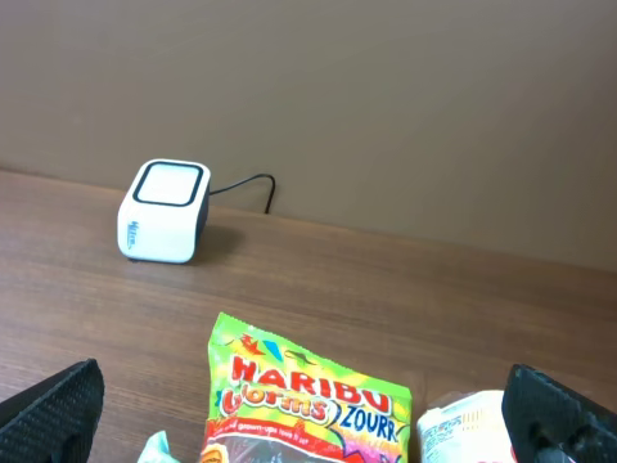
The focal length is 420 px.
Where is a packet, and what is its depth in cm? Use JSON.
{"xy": [300, 410], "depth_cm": 23.9}
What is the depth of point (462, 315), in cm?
46.0
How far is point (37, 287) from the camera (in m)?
0.420
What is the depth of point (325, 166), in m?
0.609
